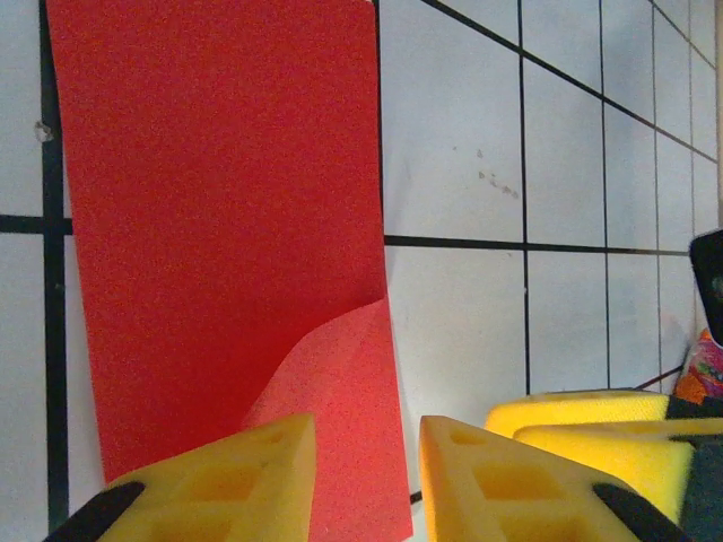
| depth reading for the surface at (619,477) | 10 centimeters |
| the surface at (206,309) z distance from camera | 12 centimeters |
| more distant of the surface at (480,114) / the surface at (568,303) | the surface at (568,303) |
